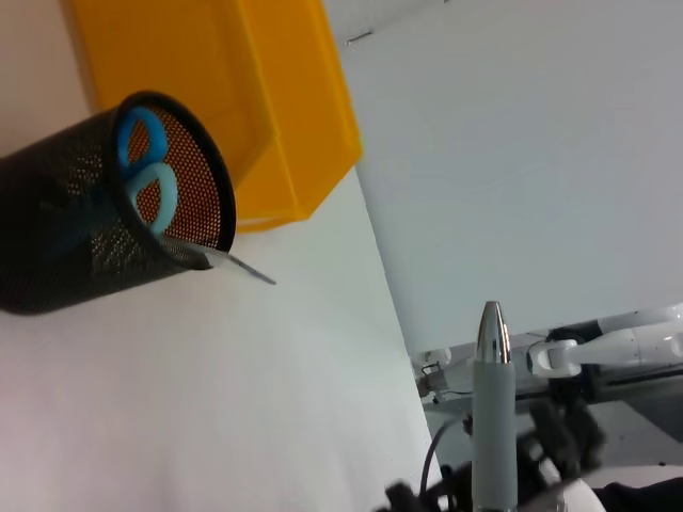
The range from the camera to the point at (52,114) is 37.2 cm.
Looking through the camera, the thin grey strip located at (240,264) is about 49.2 cm away.
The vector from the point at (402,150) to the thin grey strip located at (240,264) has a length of 36.5 cm.
